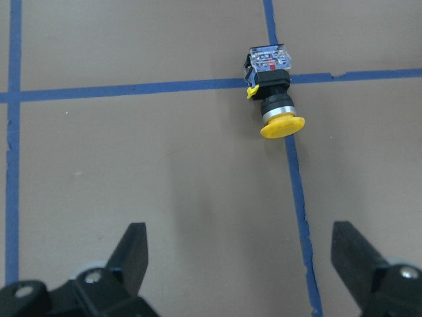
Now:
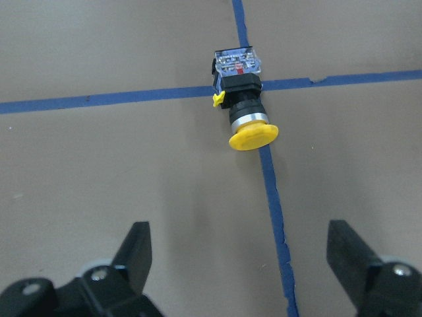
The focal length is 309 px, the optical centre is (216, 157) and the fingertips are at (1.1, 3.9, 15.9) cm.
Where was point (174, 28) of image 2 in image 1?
[209, 22]
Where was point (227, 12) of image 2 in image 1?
[257, 8]
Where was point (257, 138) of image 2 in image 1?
[286, 129]
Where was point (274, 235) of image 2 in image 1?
[296, 213]
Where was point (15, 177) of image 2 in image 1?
[74, 157]
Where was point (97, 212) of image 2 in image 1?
[145, 190]
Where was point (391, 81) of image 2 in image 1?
[403, 78]
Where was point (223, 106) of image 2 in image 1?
[254, 98]
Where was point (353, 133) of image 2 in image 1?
[367, 124]
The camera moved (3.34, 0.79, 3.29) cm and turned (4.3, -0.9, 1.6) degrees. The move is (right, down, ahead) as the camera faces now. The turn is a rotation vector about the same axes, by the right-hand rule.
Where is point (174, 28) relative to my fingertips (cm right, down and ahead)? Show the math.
In image 1: (209, 22)
Lens distortion: small
Corrected for the turn = (209, 22) rotated by (-4.3, 0.9, -1.6) degrees = (211, 49)
Parallax in x = 211 - 174 = 37 px
Pixels from centre = 211 - 216 = -5 px
Depth = (focal length * move right - pixels from centre * move ahead) / parallax = (309 * 3.34 - (-5) * 3.29) / 37 = (1032.06 - (-16.45)) / 37 = 1048.51 / 37 = 28.3 cm
Right of the camera = (x - centre x) * depth / focal length = (174 - 216) * 28.3 / 309 = -3.8 cm
Down from the camera = (y - centre y) * depth / focal length = (28 - 157) * 28.3 / 309 = -11.8 cm
From the fingertips = (right, down, depth) - fingertips = (-3.8, -11.8, 28.3) - (1.1, 3.9, 15.9) = (-4.9, -15.7, 12.4) cm
If I closed now, would that point be between the fingertips? no
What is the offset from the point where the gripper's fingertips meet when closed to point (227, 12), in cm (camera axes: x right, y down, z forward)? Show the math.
In image 1: (257, 8)
Lens distortion: small
Corrected for the turn = (257, 8) rotated by (-4.3, 0.9, -1.6) degrees = (257, 34)
Parallax in x = 257 - 227 = 30 px
Pixels from centre = 257 - 216 = 41 px
Depth = (focal length * move right - pixels from centre * move ahead) / parallax = (309 * 3.34 - 41 * 3.29) / 30 = (1032.06 - 134.89) / 30 = 897.17 / 30 = 29.9 cm
Right of the camera = (x - centre x) * depth / focal length = (227 - 216) * 29.9 / 309 = 1.1 cm
Down from the camera = (y - centre y) * depth / focal length = (12 - 157) * 29.9 / 309 = -14.0 cm
From the fingertips = (right, down, depth) - fingertips = (1.1, -14.0, 29.9) - (1.1, 3.9, 15.9) = (0.0, -17.9, 14.0) cm
If I closed now, would that point be between the fingertips? no
